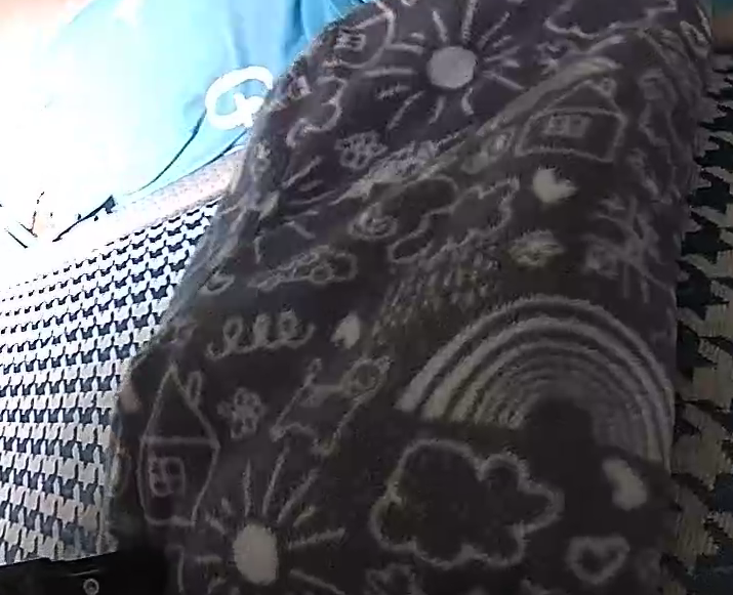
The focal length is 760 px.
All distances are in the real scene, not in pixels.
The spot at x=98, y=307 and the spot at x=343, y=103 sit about 30.4 centimetres from each other.
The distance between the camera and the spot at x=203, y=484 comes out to 21.4 centimetres.
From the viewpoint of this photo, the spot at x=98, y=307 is 51.5 centimetres away.
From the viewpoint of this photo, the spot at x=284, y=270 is 23.6 centimetres away.
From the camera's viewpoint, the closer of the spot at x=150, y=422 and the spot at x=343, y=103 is the spot at x=150, y=422.
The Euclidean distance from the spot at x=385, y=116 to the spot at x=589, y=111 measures 8.1 centimetres.
